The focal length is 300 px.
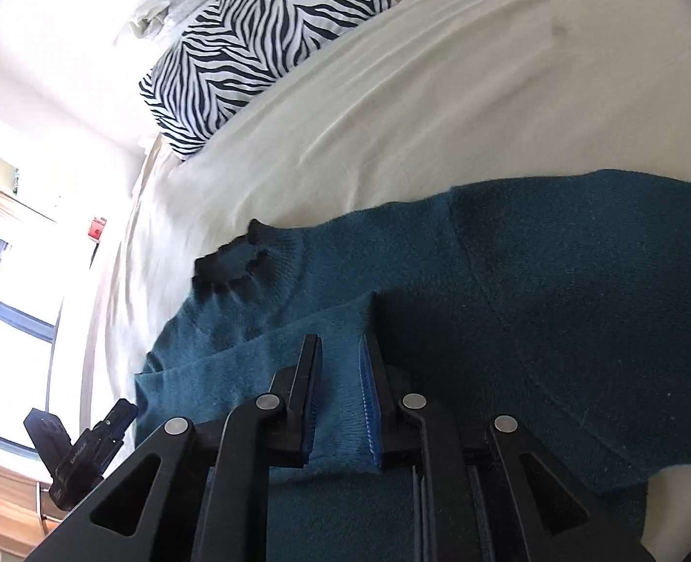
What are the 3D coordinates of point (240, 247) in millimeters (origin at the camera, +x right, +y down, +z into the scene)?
(-96, -30, 263)

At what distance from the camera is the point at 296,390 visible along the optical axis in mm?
86

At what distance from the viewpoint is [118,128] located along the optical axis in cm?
173.5

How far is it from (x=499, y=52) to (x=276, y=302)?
31.5 centimetres

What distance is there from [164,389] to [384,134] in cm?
35.3

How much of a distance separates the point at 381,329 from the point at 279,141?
0.32 meters

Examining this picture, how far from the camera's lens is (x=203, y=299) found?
28.3 cm

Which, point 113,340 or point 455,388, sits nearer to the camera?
point 455,388

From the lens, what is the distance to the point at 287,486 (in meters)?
0.17

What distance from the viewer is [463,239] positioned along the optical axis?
0.505 ft

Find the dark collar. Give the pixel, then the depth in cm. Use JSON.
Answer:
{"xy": [230, 264], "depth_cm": 26.8}

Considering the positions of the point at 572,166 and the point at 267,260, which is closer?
the point at 572,166

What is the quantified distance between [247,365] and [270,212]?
0.17 m

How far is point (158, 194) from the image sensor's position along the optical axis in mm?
679

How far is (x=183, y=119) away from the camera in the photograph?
1.915 ft

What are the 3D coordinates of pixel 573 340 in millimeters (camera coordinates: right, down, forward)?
(105, 29, 108)

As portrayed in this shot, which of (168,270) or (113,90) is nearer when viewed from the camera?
(168,270)

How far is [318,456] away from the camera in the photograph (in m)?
0.17
